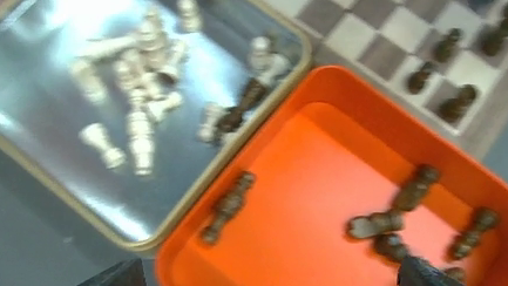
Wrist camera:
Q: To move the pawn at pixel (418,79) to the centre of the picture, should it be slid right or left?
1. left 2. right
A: 1
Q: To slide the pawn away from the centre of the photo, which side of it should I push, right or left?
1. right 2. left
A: 2
